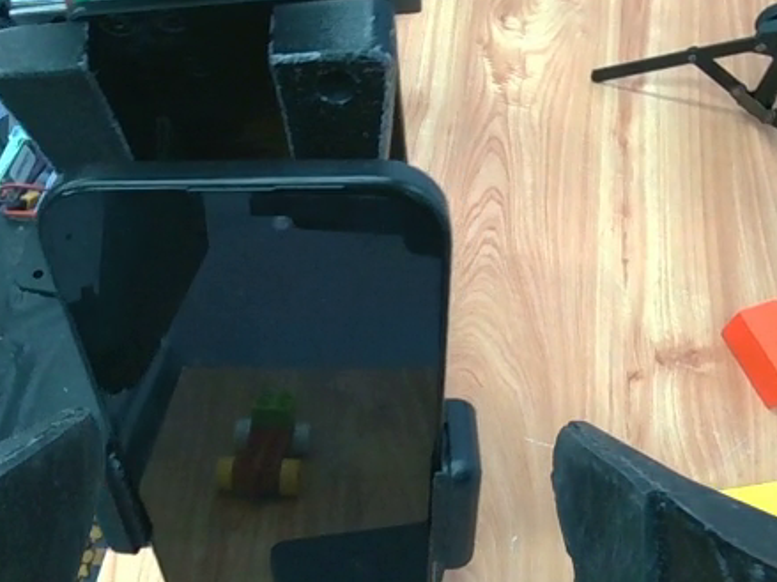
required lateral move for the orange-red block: Right.
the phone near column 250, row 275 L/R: Left.
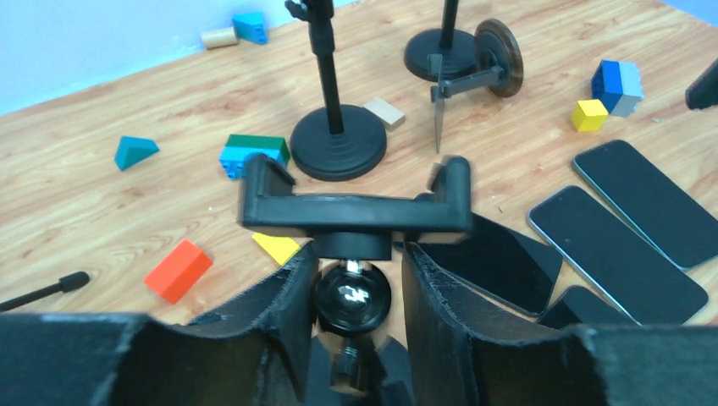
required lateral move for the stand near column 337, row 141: Left.
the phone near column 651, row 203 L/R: Right.
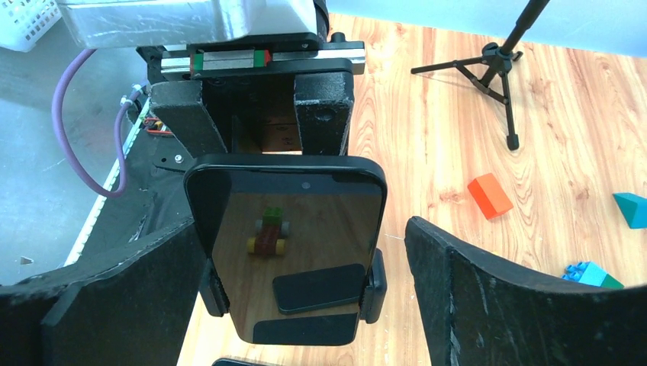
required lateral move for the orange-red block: Right.
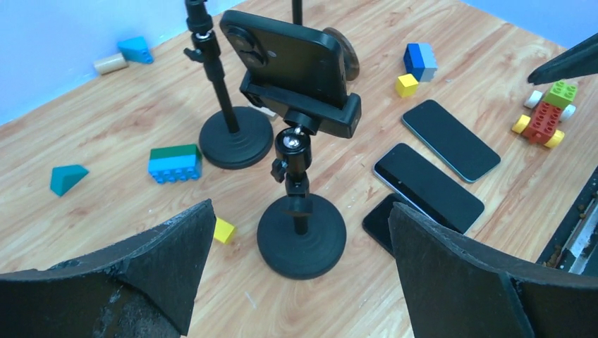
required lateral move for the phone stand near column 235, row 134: Left.
